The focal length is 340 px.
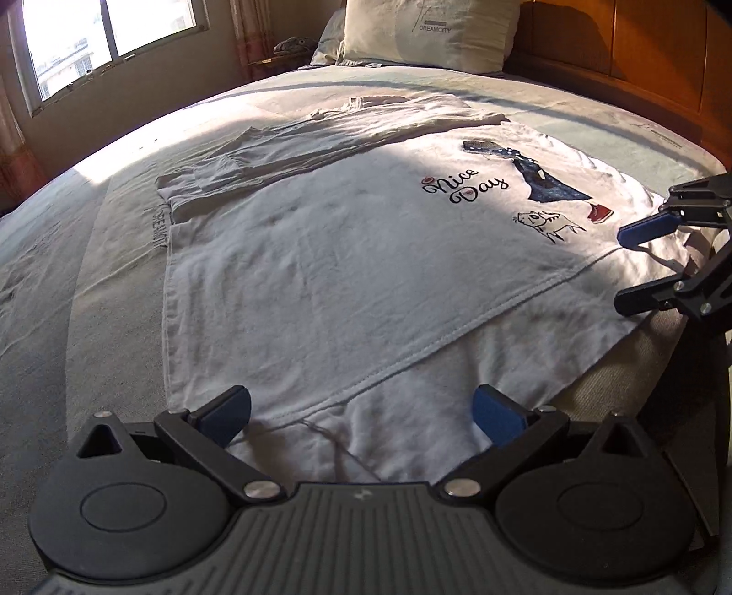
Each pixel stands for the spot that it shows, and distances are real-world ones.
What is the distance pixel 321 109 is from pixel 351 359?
18.71 inches

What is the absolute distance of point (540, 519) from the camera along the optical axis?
4.7 centimetres

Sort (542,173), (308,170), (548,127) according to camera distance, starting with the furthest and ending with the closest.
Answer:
(548,127), (308,170), (542,173)

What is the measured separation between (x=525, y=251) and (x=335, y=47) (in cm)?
153.9

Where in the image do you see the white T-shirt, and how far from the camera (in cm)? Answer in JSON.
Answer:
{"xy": [347, 256], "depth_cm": 22.8}

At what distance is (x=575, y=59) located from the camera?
1.935 feet

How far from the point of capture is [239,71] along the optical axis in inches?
73.46

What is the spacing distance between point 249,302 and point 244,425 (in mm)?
85

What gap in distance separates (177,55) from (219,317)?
8.241 ft

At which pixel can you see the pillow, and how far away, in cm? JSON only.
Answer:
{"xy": [430, 32], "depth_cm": 72.0}

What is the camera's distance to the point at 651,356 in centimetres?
14.8

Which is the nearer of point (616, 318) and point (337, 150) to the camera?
point (616, 318)

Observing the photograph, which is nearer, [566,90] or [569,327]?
[569,327]

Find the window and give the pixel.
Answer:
(114, 41)

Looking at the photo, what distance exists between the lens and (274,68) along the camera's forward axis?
1533mm

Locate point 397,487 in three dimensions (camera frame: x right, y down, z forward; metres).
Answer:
(0.007, 0.036, 0.062)

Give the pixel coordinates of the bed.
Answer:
(68,284)

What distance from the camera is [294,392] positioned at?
0.16 meters

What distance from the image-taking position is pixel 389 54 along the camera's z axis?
2.937 ft

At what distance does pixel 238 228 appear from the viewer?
272mm

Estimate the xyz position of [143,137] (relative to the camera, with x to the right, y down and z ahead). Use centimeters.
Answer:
(-61.9, -48.7, 72.5)
